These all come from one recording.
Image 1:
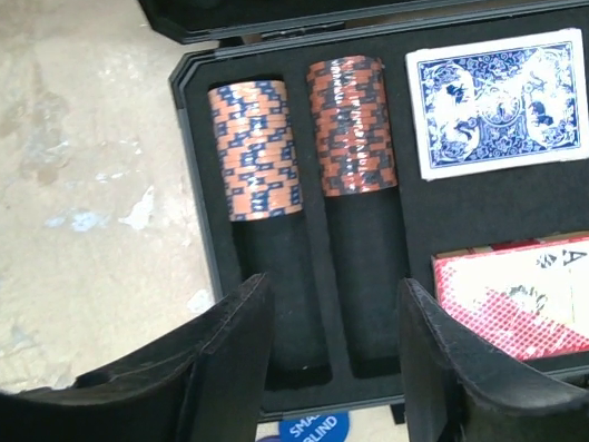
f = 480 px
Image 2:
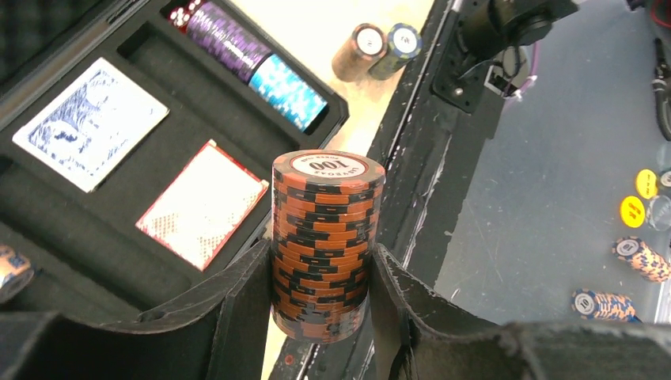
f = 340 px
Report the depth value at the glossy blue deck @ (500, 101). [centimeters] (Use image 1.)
The glossy blue deck @ (500, 101) lies at roughly 23.1 centimetres from the camera.
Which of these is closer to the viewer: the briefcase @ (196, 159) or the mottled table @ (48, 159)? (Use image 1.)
Of the briefcase @ (196, 159) and the mottled table @ (48, 159), the camera is closer to the briefcase.
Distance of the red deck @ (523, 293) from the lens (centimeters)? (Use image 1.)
The distance from the camera to the red deck @ (523, 293) is 24.4 centimetres.
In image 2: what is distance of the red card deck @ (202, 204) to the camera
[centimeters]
The scene depth at the red card deck @ (202, 204) is 28.8 centimetres.
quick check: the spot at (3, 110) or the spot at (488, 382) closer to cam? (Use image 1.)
Of the spot at (3, 110) and the spot at (488, 382), the shallower in depth is the spot at (488, 382).
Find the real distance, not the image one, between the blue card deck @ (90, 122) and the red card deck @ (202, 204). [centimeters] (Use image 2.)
Straight-line distance, the blue card deck @ (90, 122) to the red card deck @ (202, 204): 10.8 centimetres.
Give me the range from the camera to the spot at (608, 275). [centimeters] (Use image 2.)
From where the picture was taken, the spot at (608, 275) is about 50.7 centimetres away.
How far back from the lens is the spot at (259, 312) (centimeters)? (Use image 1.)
The range from the camera to the spot at (259, 312) is 12.6 centimetres.
